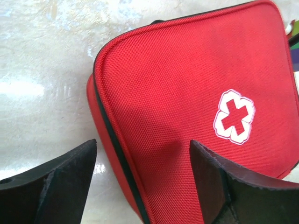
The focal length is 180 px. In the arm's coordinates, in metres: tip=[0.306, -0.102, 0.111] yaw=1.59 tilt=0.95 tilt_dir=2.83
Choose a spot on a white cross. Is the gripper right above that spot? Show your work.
White cross: pixel (233, 116)
Going straight down, the gripper lands at: (142, 143)
Error right in the picture ≈ 0.102 m
Error up in the picture ≈ 0.022 m
Picture right, in the arm's axes = (cos(yaw), sin(yaw)) = (cos(1.59), sin(1.59)) = (-0.019, 1.000)
Picture up, in the arm's axes = (-sin(yaw), cos(yaw)) = (-1.000, -0.019)
Move = error right · picture right + error up · picture up = 0.102 · (-0.019, 1.000) + 0.022 · (-1.000, -0.019) = (-0.024, 0.102) m
Target = tip + move = (0.306, -0.102) + (-0.024, 0.102) = (0.282, 0.000) m
Distance to move = √((-0.024)² + 0.102²) = 0.105 m
Lined up (within 0.02 m)? 0.105 ≥ 0.02, so no
